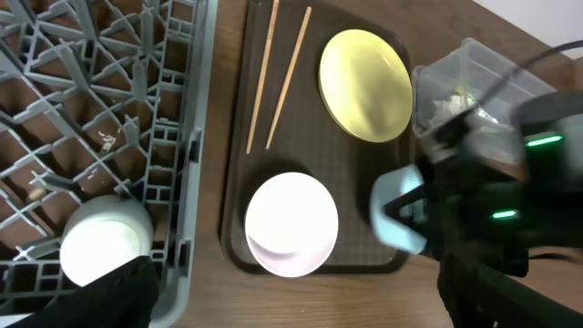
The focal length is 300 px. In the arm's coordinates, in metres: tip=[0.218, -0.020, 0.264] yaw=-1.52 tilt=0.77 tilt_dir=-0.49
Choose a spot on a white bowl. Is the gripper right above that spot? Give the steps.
White bowl: pixel (292, 214)
Where the gripper would land: (197, 237)
Gap right in the image: about 0.132 m
Gap up in the image: about 0.022 m
Image right, in the arm's axes = (cos(yaw), sin(yaw)) = (cos(-1.52), sin(-1.52)) = (0.051, -0.999)
Image up, in the arm's axes = (-sin(yaw), cos(yaw)) = (0.999, 0.051)
Move = gap right * image right + gap up * image up = 0.132 * (0.051, -0.999) + 0.022 * (0.999, 0.051) = (0.029, -0.131) m
New position = tip + move = (0.218, -0.020) + (0.029, -0.131) = (0.247, -0.151) m
Distance to move = sqrt(0.029^2 + (-0.131)^2) = 0.134 m
Lined up (within 0.02 m)? 0.134 >= 0.02, so no
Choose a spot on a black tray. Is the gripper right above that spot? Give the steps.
Black tray: pixel (314, 149)
Where the gripper would land: (197, 237)
Gap right in the image: about 0.170 m
Gap up in the image: about 0.115 m
Image right, in the arm's axes = (cos(yaw), sin(yaw)) = (cos(-1.52), sin(-1.52)) = (0.051, -0.999)
Image up, in the arm's axes = (-sin(yaw), cos(yaw)) = (0.999, 0.051)
Move = gap right * image right + gap up * image up = 0.170 * (0.051, -0.999) + 0.115 * (0.999, 0.051) = (0.124, -0.164) m
New position = tip + move = (0.218, -0.020) + (0.124, -0.164) = (0.342, -0.184) m
Distance to move = sqrt(0.124^2 + (-0.164)^2) = 0.206 m
Lined up (within 0.02 m)? 0.206 >= 0.02, so no
